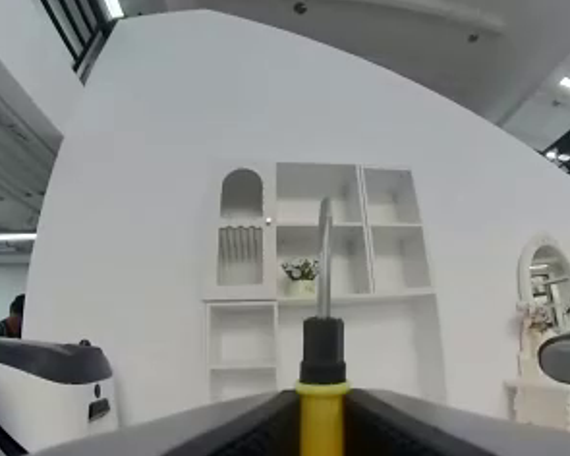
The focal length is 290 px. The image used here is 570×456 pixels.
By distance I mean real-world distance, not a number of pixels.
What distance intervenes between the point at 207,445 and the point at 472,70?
6696mm

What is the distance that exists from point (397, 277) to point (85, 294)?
1.605 metres

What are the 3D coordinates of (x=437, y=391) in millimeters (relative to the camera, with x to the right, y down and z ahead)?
(661, 721, 1059)

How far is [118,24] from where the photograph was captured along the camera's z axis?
221.7cm

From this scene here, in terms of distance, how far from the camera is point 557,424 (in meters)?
0.815

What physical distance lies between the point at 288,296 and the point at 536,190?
200.8 cm

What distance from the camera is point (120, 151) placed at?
1661 mm

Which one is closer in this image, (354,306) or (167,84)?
(354,306)

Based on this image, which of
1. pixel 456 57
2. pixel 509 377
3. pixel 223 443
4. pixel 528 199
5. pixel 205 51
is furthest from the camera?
pixel 456 57

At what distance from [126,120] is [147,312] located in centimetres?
121.7

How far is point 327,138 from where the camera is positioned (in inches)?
67.97

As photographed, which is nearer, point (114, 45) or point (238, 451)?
point (238, 451)

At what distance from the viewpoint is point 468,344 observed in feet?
4.237

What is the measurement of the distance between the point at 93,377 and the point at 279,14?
18.071 ft

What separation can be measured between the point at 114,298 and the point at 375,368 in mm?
1321

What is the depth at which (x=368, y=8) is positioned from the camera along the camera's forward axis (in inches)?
166.97

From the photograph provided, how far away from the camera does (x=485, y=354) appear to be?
4.169 ft

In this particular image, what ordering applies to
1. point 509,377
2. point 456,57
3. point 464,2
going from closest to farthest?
1. point 509,377
2. point 464,2
3. point 456,57

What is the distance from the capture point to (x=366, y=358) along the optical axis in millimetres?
1265

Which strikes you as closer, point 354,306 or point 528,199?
point 354,306

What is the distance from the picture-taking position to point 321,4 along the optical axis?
14.075 ft

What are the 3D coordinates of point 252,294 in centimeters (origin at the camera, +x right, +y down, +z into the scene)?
(-13.1, 25.7, 111.6)

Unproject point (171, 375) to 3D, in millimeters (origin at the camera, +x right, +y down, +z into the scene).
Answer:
(-540, 670, 1225)
